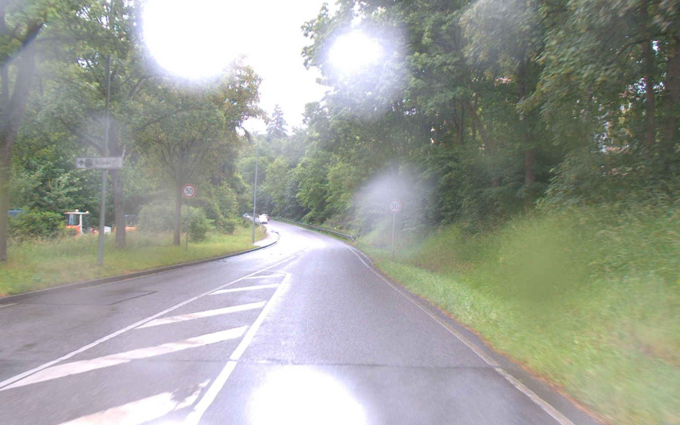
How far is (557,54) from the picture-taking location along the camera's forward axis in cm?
1490

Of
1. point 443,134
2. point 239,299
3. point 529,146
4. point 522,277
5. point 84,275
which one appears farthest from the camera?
point 443,134

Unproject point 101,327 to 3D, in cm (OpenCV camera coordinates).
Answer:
(-358, 164, 1040)

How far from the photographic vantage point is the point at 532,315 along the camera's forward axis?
11094 mm

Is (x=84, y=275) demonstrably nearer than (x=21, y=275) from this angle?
No

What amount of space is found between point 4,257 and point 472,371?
14.6m

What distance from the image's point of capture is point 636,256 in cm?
1294

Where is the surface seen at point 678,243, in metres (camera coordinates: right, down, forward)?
(6.04, 0.52, 12.41)

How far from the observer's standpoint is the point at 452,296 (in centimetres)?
1368

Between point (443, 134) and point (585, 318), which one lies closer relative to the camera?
point (585, 318)

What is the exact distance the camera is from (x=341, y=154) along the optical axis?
61.5 metres

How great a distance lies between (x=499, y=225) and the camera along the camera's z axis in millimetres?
30395

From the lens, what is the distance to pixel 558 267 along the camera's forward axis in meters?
17.1

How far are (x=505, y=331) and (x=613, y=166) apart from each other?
33.9 ft

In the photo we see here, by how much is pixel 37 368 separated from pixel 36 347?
1436mm

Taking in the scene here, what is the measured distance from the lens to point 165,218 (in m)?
46.1

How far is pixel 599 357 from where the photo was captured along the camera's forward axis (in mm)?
7524

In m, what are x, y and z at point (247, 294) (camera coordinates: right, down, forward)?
(-2.07, 1.75, 15.55)

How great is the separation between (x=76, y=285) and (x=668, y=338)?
1284 cm

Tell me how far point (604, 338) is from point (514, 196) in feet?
68.4

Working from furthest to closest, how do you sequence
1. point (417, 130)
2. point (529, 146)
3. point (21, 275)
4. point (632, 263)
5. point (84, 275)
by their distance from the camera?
1. point (417, 130)
2. point (529, 146)
3. point (84, 275)
4. point (21, 275)
5. point (632, 263)

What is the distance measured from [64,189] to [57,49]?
38881mm
